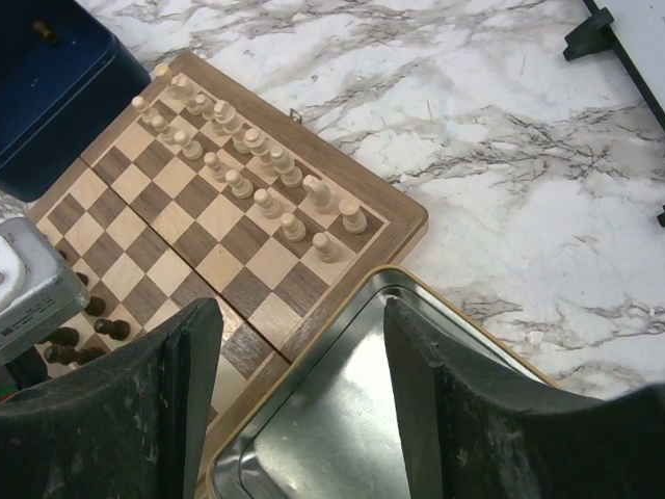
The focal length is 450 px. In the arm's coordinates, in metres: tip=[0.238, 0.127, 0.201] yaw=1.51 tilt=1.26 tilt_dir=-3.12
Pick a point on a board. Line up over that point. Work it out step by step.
Board: at (184, 224)
Going straight down, the gripper lands at: (378, 373)
Error right in the image ≈ -0.146 m
Error up in the image ≈ 0.119 m
Image right, in the arm's axes = (cos(yaw), sin(yaw)) = (cos(1.51), sin(1.51)) = (0.061, 0.998)
Image up, in the arm's axes = (-sin(yaw), cos(yaw)) = (-0.998, 0.061)
Move = error right × image right + error up × image up = -0.146 × (0.061, 0.998) + 0.119 × (-0.998, 0.061) = (-0.128, -0.138) m
Target = tip + move = (0.238, 0.127) + (-0.128, -0.138) = (0.110, -0.011) m
Distance to move = √((-0.128)² + (-0.138)²) = 0.188 m
Lined up to begin with (within 0.02 m)? 0.188 ≥ 0.02, so no
